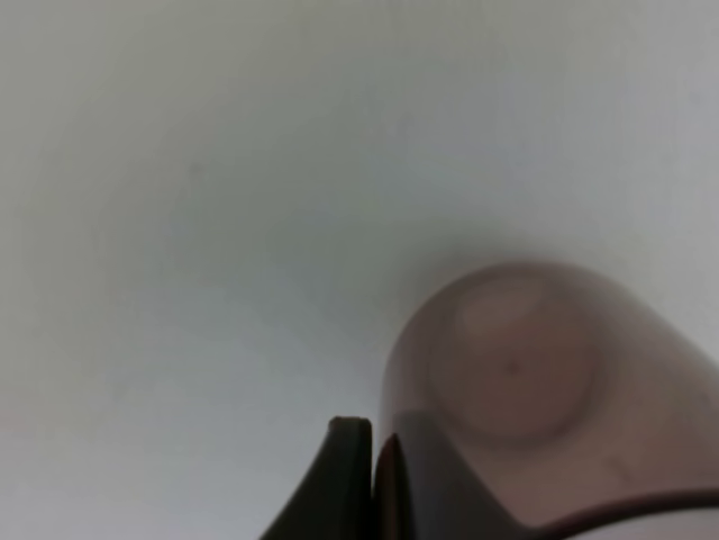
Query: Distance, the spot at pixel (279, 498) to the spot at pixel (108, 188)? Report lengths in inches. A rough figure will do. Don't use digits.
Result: Three inches
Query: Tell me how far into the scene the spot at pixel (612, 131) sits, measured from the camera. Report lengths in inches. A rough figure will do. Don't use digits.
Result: Six inches
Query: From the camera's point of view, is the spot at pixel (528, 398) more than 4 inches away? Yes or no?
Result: Yes
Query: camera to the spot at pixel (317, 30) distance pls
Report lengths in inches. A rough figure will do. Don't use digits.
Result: Six inches
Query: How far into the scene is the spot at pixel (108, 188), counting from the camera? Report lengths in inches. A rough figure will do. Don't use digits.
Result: Six inches
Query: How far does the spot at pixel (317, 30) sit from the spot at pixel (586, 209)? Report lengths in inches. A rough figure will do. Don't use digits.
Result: Three inches
